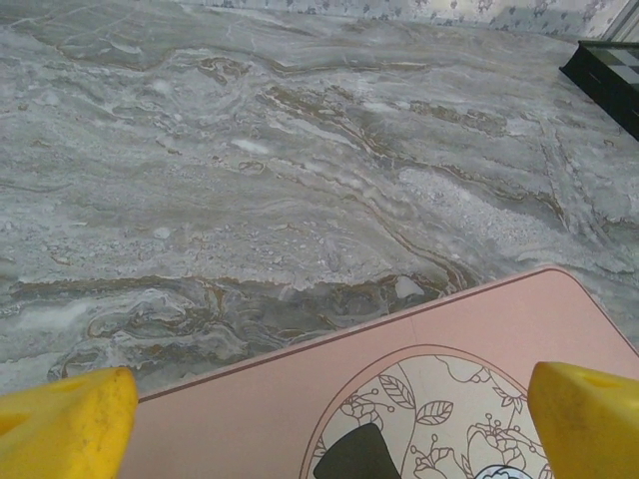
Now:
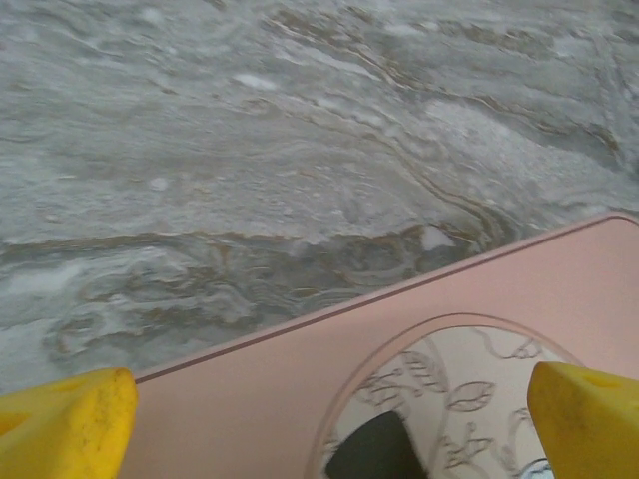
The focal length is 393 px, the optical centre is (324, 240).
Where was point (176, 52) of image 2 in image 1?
[181, 118]
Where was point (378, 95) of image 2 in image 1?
[358, 161]
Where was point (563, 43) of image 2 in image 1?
[515, 123]
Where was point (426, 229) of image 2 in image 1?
[400, 279]
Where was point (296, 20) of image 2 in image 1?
[287, 95]
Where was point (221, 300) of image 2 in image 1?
[215, 339]
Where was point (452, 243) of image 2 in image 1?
[422, 292]
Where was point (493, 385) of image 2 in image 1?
[453, 404]
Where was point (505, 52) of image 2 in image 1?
[467, 129]
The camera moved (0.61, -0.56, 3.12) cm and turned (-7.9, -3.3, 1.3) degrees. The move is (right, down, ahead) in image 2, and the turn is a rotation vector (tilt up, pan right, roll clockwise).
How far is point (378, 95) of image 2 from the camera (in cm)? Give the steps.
Same point in image 1: (358, 161)
Lens distortion: small
With the camera's turn undone = (358, 161) rotated by (7.9, 3.3, -1.3) degrees = (380, 101)
Shift in y = 101 - 95 = 6 px, too small to triangulate
Depth by eye ≈ 31.3 cm
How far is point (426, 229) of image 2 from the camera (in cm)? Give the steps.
Same point in image 1: (400, 279)
Lens distortion: small
With the camera's turn undone = (400, 279) rotated by (7.9, 3.3, -1.3) degrees = (424, 223)
Shift in y = 223 - 229 = -6 px, too small to triangulate
Depth by eye ≈ 25.8 cm
